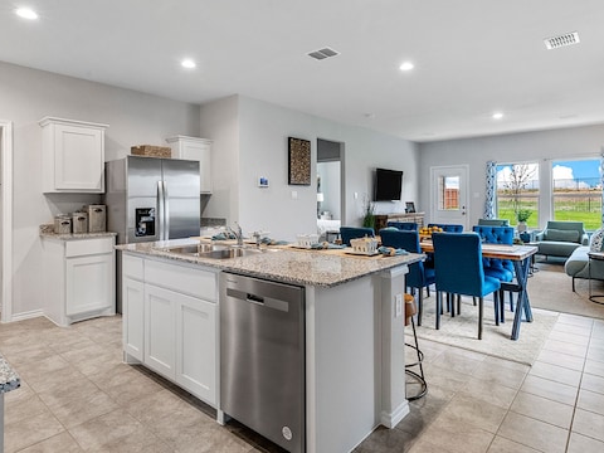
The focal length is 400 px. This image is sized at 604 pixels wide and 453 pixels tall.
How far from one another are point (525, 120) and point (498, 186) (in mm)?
2222

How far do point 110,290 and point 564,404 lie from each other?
4204 mm

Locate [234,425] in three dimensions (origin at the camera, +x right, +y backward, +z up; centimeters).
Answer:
(-39, -228, -114)

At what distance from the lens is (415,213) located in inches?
365

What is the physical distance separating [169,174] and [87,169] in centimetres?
87

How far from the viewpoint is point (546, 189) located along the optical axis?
334 inches

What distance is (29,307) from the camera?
430cm

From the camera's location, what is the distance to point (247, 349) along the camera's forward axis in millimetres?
2073

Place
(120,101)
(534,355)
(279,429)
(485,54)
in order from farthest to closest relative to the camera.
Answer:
(120,101), (485,54), (534,355), (279,429)

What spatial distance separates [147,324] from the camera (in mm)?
2782

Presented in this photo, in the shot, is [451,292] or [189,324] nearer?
[189,324]

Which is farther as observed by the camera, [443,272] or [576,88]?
[576,88]

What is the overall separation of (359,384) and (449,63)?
3.55m

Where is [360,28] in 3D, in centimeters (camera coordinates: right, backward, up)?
(48, -336, 165)

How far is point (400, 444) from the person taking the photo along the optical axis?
212 centimetres

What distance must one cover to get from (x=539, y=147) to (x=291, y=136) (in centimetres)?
561

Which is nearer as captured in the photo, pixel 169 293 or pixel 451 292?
pixel 169 293

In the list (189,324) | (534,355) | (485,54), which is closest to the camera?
(189,324)

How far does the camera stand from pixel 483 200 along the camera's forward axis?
922 cm

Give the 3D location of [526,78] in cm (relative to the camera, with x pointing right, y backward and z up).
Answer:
(263, -480, 174)

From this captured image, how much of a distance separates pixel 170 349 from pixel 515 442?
2052mm

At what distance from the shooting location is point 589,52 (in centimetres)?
399

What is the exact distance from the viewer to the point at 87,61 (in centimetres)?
398
